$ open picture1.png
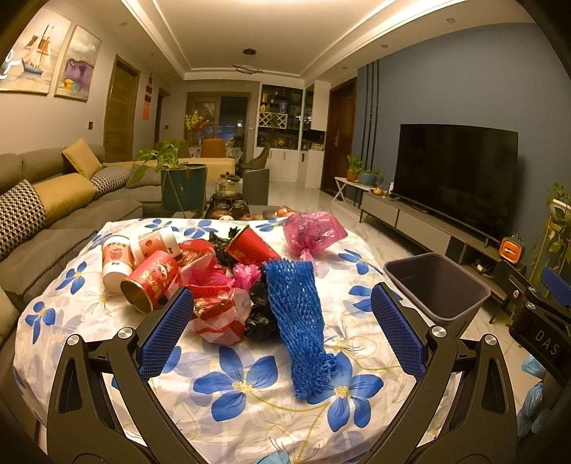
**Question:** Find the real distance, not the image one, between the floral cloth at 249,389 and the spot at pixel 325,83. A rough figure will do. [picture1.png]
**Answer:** 5.08 meters

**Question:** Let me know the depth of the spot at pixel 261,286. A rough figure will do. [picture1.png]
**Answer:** 0.26 meters

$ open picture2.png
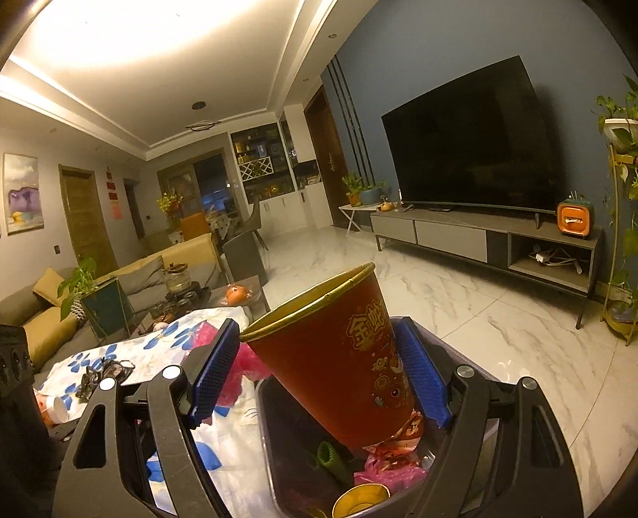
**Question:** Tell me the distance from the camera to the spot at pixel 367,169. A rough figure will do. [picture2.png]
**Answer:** 2.85 meters

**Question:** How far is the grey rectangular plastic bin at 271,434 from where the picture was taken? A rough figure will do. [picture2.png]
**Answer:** 0.23 meters

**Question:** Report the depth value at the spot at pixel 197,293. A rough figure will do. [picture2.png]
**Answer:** 1.02 meters

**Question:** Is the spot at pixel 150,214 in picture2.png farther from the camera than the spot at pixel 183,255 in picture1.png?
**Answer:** yes

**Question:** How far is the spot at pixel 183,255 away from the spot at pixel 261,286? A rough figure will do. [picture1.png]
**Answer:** 0.16 meters

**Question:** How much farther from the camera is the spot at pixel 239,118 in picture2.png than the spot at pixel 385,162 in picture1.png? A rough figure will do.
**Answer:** 1.64 meters

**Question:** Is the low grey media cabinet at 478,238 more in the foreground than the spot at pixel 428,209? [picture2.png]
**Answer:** yes

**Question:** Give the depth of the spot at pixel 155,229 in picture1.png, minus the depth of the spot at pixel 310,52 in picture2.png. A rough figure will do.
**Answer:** -1.66 meters

